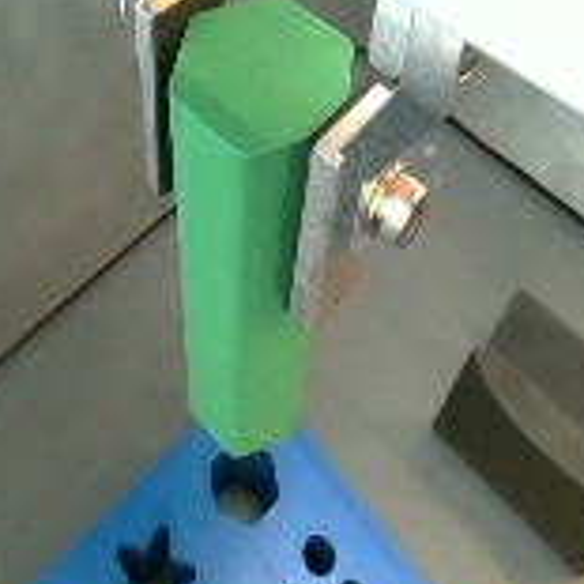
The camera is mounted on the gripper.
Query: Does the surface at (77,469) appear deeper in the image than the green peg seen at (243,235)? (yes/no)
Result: Yes.
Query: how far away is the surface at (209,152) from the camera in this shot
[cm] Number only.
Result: 12.6
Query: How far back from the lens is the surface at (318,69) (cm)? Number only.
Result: 13.5
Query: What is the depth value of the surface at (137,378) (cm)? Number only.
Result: 42.9
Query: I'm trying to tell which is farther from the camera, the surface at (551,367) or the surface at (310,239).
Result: surface at (551,367)
